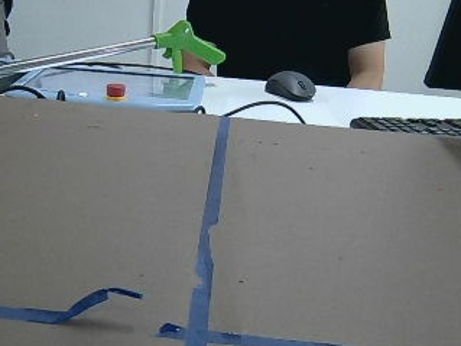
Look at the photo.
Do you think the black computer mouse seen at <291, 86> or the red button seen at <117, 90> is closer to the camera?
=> red button
